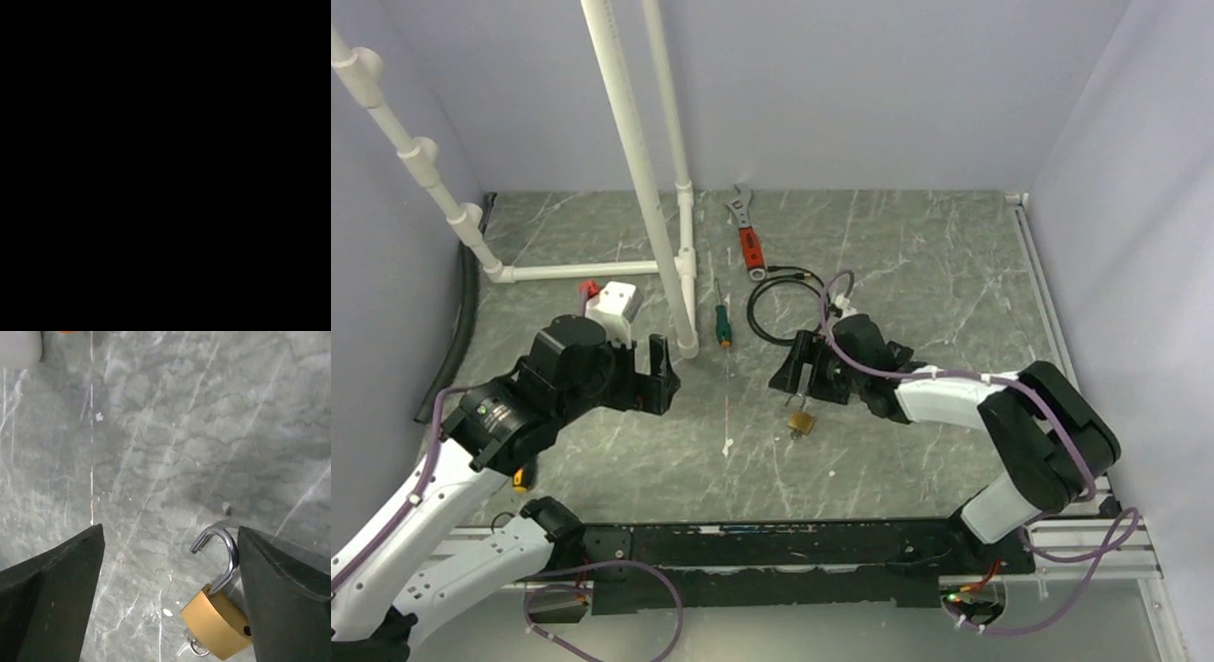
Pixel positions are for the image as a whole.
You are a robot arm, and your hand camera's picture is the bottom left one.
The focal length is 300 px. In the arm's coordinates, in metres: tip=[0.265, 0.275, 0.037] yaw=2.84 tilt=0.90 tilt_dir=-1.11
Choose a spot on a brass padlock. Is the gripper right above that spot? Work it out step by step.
Brass padlock: at (216, 622)
Where the gripper would land: (201, 519)
Offset right in the image ≈ 0.022 m
Offset up in the image ≈ -0.049 m
Image right, in the arm's axes = (cos(yaw), sin(yaw)) = (cos(2.84), sin(2.84)) = (-0.955, 0.297)
Image up, in the arm's axes = (-sin(yaw), cos(yaw)) = (-0.297, -0.955)
Move = offset right × image right + offset up × image up = 0.022 × (-0.955, 0.297) + (-0.049) × (-0.297, -0.955) = (-0.006, 0.053) m
Target = tip + move = (0.265, 0.275) + (-0.006, 0.053) = (0.259, 0.328) m
Distance to move = √((-0.006)² + 0.053²) = 0.053 m
Lined up (within 0.02 m)? 0.053 ≥ 0.02, so no
